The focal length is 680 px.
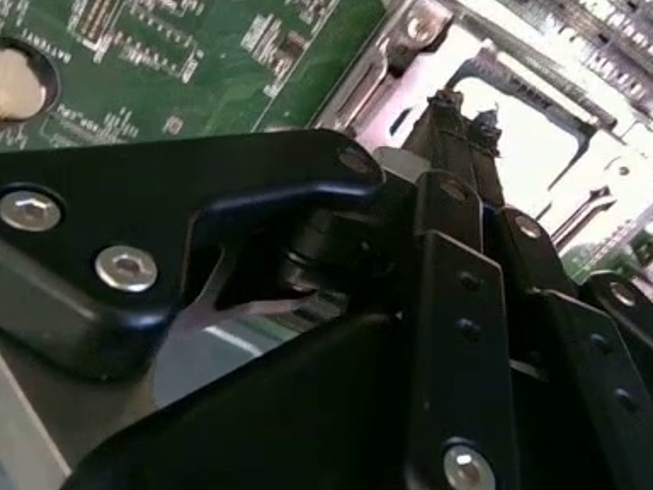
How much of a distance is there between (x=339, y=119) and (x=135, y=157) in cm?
9.2

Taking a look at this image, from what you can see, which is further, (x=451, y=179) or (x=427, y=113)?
(x=427, y=113)

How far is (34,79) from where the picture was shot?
177 millimetres

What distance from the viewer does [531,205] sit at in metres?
0.184

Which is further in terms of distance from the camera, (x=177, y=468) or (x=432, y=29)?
(x=432, y=29)

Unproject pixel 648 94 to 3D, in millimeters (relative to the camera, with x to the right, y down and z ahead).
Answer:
(85, -40, 168)

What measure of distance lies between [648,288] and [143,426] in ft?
0.583

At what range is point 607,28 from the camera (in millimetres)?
159

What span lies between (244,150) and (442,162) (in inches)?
1.74

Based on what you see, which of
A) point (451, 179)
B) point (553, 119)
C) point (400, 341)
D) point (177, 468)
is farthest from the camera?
point (553, 119)

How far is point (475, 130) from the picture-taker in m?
0.147

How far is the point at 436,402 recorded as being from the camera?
7.0 cm

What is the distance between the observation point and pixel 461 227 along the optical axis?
107mm

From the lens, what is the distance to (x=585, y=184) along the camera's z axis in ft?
0.588

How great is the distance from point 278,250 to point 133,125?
9.8 centimetres

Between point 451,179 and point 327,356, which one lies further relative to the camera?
point 451,179

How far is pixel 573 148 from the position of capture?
17.2 cm

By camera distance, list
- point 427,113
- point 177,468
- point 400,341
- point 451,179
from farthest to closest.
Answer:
1. point 427,113
2. point 451,179
3. point 400,341
4. point 177,468

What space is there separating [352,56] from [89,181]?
10.3 cm

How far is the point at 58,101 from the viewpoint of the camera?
187mm

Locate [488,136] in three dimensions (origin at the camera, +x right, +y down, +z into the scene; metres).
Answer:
(0.036, -0.024, 0.147)

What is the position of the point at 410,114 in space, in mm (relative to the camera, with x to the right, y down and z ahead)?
(22, -34, 172)

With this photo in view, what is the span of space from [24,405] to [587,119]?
14.7 cm
